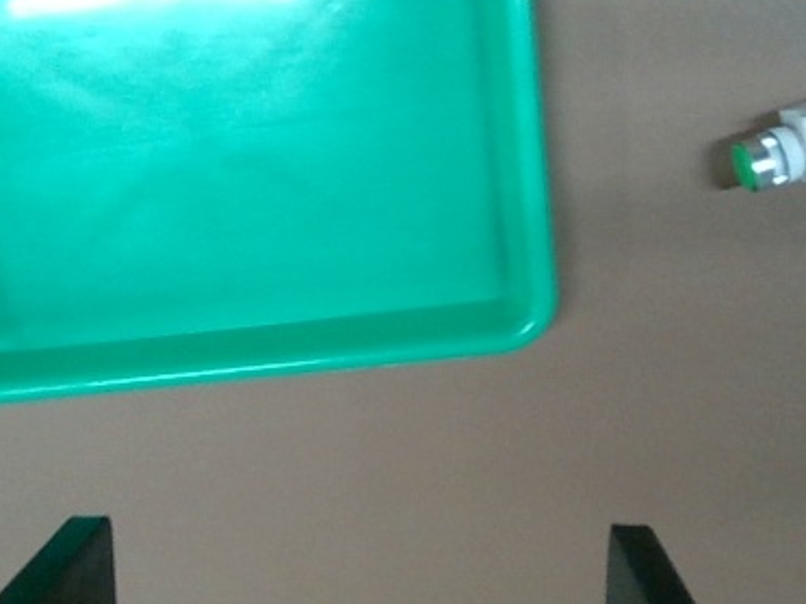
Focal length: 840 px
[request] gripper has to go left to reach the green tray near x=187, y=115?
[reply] Yes.
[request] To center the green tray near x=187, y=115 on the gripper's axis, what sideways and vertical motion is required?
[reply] 0.104 m left, 0.110 m up.
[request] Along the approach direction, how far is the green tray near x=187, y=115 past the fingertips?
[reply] Approximately 0.266 m.
